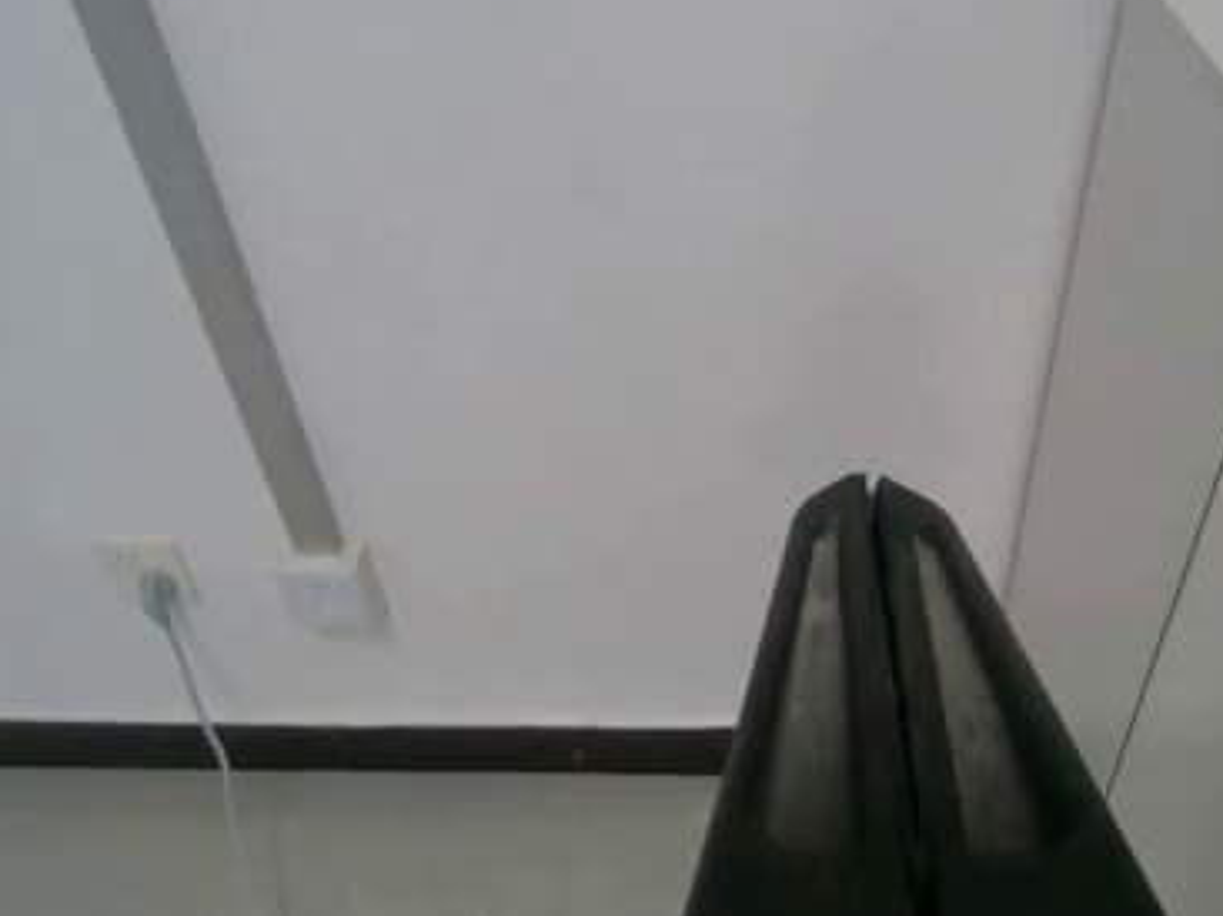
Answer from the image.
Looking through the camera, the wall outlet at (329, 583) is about 29.2 inches away.
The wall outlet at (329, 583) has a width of 2.6 inches.
